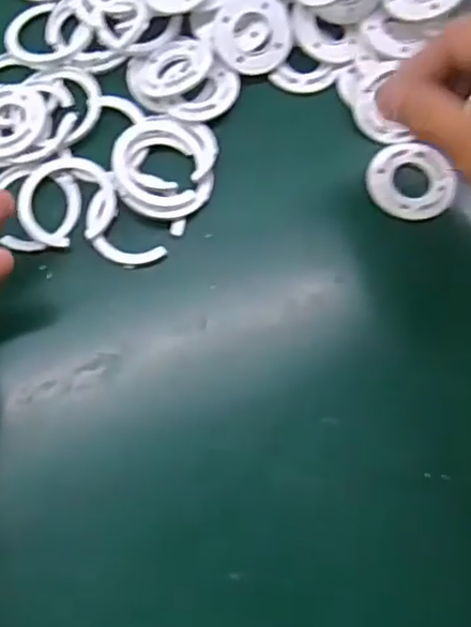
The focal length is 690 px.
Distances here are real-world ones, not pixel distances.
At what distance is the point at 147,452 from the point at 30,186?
0.516 ft

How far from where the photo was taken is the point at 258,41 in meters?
0.38

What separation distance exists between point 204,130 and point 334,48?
0.293ft

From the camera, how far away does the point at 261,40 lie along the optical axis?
0.38 meters

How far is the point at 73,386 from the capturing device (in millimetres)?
366

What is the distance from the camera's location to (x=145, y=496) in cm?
37.4

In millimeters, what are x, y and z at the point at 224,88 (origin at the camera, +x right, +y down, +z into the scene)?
(-7, -125, 374)

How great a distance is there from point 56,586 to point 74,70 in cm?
27.6

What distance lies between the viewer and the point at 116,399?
37.6 centimetres

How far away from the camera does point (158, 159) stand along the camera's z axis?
36.9 cm

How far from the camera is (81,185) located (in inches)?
14.18

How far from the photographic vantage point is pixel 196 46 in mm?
378

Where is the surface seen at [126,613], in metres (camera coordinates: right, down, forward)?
(-0.056, 0.153, 0.358)

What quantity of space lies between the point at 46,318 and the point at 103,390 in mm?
50

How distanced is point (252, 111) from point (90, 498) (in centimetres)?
23.1

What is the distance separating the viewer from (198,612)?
0.36m

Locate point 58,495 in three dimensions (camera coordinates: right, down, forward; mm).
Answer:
(-93, 95, 358)
